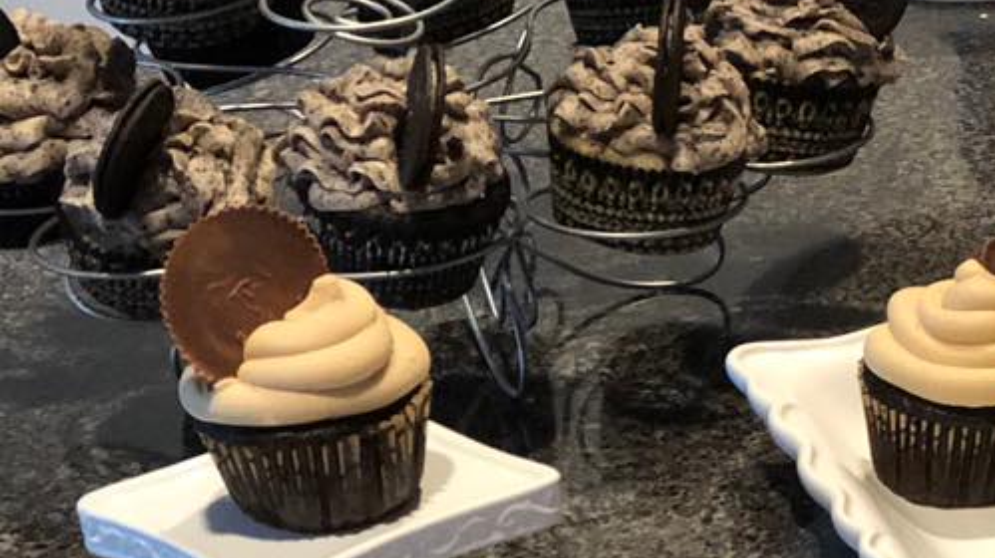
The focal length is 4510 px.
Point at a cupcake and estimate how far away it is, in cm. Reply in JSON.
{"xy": [294, 375], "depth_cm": 129.0}
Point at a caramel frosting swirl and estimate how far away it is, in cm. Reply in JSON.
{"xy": [316, 363], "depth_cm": 129.2}
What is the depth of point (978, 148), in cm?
167.6
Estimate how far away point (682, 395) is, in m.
1.481
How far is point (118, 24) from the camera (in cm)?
146.1
